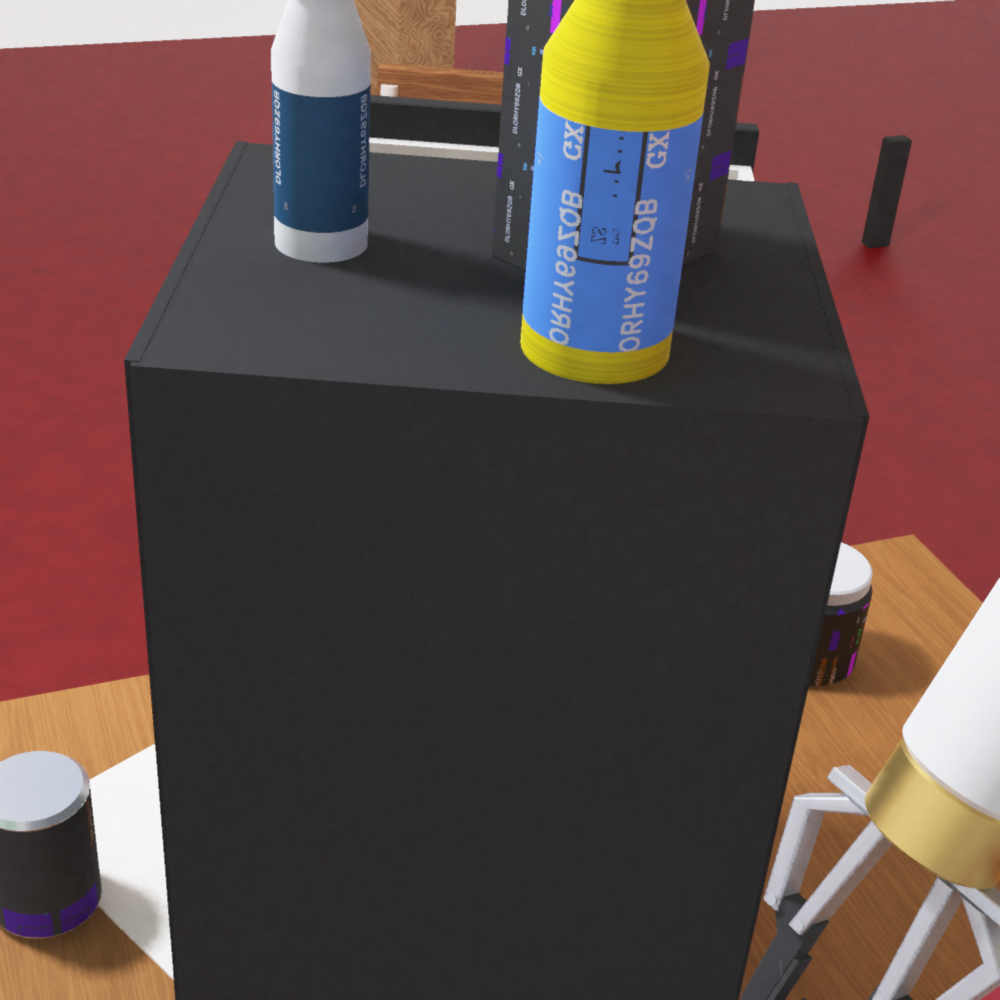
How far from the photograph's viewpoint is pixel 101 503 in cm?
292.5

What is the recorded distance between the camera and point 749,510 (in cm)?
66.7

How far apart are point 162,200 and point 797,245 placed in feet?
11.632

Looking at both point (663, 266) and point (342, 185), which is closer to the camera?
point (663, 266)

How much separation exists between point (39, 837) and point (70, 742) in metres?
0.225

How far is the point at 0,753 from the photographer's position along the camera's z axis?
120.8cm

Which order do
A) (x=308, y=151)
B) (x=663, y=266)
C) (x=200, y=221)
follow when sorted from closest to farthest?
(x=663, y=266), (x=308, y=151), (x=200, y=221)

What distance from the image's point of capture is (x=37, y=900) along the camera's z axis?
3.393ft

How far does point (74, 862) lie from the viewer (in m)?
1.034

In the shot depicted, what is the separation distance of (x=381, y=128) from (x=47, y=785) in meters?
0.479

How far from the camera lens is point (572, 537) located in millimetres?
678

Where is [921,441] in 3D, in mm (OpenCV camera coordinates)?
(895, -124, 3309)

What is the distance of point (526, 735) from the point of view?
74.3 cm

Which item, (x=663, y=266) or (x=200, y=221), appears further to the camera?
(x=200, y=221)

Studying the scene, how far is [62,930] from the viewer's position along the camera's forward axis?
1.057 m

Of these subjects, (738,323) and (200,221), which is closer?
(738,323)

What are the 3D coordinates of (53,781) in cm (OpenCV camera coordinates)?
(-29.5, 18.6, 103.1)

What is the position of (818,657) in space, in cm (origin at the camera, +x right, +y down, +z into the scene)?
(26.8, 13.3, 131.3)

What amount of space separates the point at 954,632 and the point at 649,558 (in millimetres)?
815

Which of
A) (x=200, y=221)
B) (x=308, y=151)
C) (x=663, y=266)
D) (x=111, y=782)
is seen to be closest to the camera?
(x=663, y=266)

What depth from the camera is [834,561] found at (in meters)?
0.684

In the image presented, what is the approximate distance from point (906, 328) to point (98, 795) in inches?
116.15

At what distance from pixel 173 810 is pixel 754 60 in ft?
16.590
